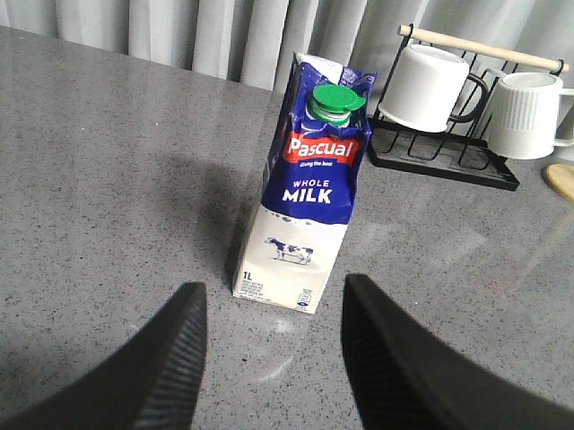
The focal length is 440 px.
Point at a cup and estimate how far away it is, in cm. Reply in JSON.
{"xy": [429, 76], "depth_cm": 54.6}
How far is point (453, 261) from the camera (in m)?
0.499
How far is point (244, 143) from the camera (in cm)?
59.9
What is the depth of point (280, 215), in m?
0.317
